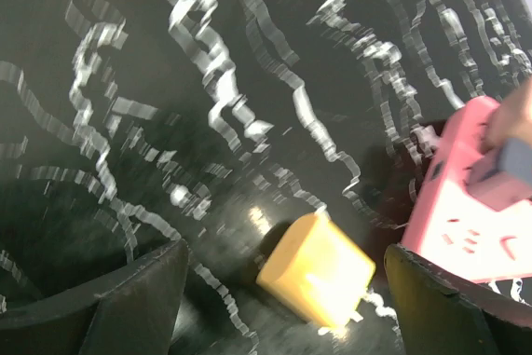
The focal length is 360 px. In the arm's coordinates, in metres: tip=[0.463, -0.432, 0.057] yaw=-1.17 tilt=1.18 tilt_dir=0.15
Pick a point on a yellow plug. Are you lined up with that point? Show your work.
Yellow plug: pixel (314, 269)
Spot straight below the gripper: (247, 263)
Offset right in the image ≈ 0.019 m
Offset up in the image ≈ -0.004 m
Image right, in the arm's axes = (cos(yaw), sin(yaw)) = (cos(-1.17), sin(-1.17)) = (0.390, -0.921)
Image up, in the arm's axes = (-sin(yaw), cos(yaw)) = (0.921, 0.390)
Move = offset right × image right + offset up × image up = 0.019 × (0.390, -0.921) + (-0.004) × (0.921, 0.390) = (0.004, -0.019) m
Goal = tip + move = (0.463, -0.432) + (0.004, -0.019) = (0.467, -0.451) m
Length of the move = √(0.004² + (-0.019)²) = 0.019 m
Lined up (within 0.02 m)? 0.019 < 0.02, so yes
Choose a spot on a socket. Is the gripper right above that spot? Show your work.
Socket: pixel (486, 224)
Spot straight below the gripper: (247, 263)
Offset right in the image ≈ 0.139 m
Offset up in the image ≈ 0.029 m
Image right, in the arm's axes = (cos(yaw), sin(yaw)) = (cos(-1.17), sin(-1.17)) = (0.390, -0.921)
Image up, in the arm's axes = (-sin(yaw), cos(yaw)) = (0.921, 0.390)
Move = offset right × image right + offset up × image up = 0.139 × (0.390, -0.921) + 0.029 × (0.921, 0.390) = (0.081, -0.117) m
Goal = tip + move = (0.463, -0.432) + (0.081, -0.117) = (0.544, -0.549) m
Length of the move = √(0.081² + (-0.117)²) = 0.142 m
Lined up (within 0.02 m)? 0.142 ≥ 0.02, so no
